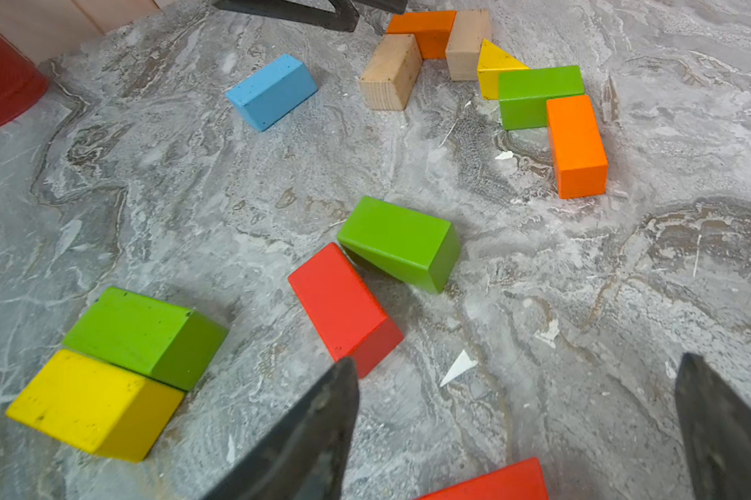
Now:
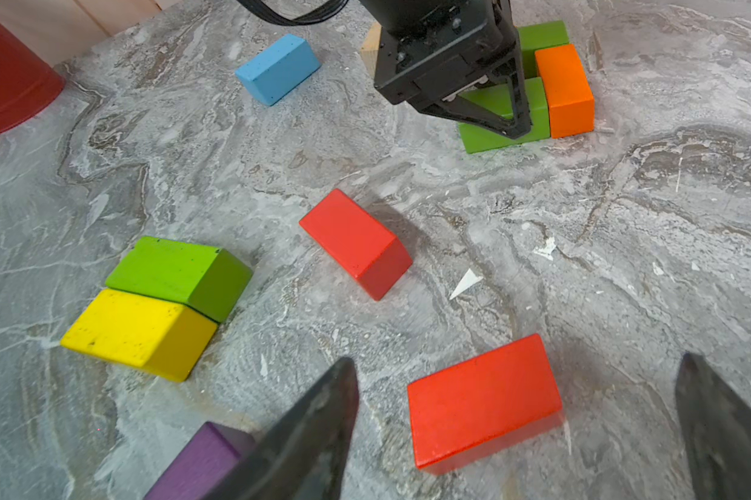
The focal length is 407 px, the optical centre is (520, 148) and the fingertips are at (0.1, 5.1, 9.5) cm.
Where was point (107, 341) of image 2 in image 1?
[57, 417]
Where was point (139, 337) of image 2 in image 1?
[93, 416]
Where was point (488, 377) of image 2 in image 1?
out of view
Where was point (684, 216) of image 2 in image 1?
[701, 307]
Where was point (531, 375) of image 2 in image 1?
out of view
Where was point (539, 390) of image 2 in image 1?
out of view
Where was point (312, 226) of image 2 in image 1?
[299, 287]
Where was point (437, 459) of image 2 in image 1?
out of view
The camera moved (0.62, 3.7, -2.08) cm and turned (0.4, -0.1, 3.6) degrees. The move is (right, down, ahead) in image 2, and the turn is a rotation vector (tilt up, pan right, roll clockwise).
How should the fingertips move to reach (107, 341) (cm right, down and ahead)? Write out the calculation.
Same point in image 1: (57, 417)
Lens distortion: small
Corrected for the turn = (57, 417) rotated by (-0.4, 0.1, -3.6) degrees = (74, 449)
Disparity in y = 449 − 341 = 108 px
Pixels from centre = 449 − 148 = 301 px
Depth = (focal length × move down − pixels from centre × move ahead) / disparity = (407 × 3.7 − 301 × (-2.08)) / 108 = (1505.9 − (-626.08)) / 108 = 2131.98 / 108 = 19.7 cm
Right of the camera ≈ -20.0 cm
Down from the camera ≈ 8.8 cm
Offset = (right, down, depth) − fingertips = (-20.0, 8.8, 19.7) − (0.1, 5.1, 9.5) = (-20.1, 3.7, 10.2) cm
Between the fingers? no
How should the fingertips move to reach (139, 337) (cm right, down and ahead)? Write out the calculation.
Same point in image 1: (93, 416)
Lens distortion: small
Corrected for the turn = (93, 416) rotated by (-0.4, 0.1, -3.6) degrees = (110, 446)
Disparity in y = 446 − 337 = 109 px
Pixels from centre = 446 − 148 = 298 px
Depth = (focal length × move down − pixels from centre × move ahead) / disparity = (407 × 3.7 − 298 × (-2.08)) / 109 = (1505.9 − (-619.84)) / 109 = 2125.74 / 109 = 19.5 cm
Right of the camera ≈ -18.3 cm
Down from the camera ≈ 8.5 cm
Offset = (right, down, depth) − fingertips = (-18.3, 8.5, 19.5) − (0.1, 5.1, 9.5) = (-18.4, 3.4, 10.0) cm
Between the fingers? no
